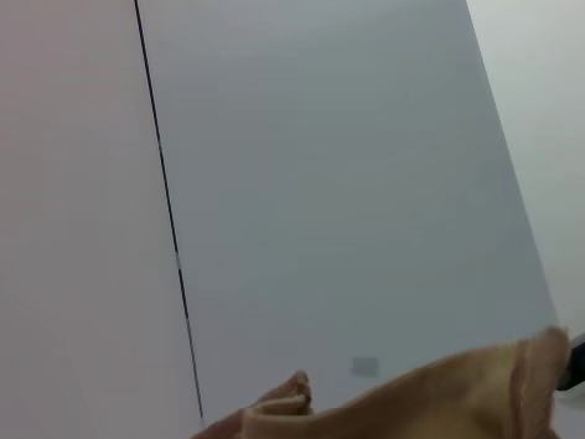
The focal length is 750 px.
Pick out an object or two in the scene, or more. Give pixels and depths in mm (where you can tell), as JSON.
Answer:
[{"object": "bag", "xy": [420, 425]}, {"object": "pale panelled wall", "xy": [310, 140], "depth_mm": 846}]

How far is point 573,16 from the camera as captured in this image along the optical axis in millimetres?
2232

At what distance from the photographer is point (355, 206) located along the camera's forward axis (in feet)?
2.66

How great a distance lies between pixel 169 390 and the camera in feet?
2.63

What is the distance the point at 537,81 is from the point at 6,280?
192.6cm

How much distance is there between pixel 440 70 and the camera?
800 millimetres

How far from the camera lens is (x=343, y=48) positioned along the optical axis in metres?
0.85

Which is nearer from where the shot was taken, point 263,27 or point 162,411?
point 162,411

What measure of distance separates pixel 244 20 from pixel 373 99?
0.668ft

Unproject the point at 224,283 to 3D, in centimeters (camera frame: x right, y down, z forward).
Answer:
(-7.7, 7.2, 85.8)

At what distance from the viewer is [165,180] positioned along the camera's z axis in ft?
3.00

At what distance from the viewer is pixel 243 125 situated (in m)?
0.89

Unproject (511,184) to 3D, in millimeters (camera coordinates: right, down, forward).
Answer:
(217, -35, 751)

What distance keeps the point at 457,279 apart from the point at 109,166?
15.15 inches

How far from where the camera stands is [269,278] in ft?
2.74

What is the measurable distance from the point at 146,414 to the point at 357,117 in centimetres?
38.1

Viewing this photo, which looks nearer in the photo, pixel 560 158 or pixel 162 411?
pixel 162 411

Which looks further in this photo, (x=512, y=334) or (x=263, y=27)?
(x=263, y=27)
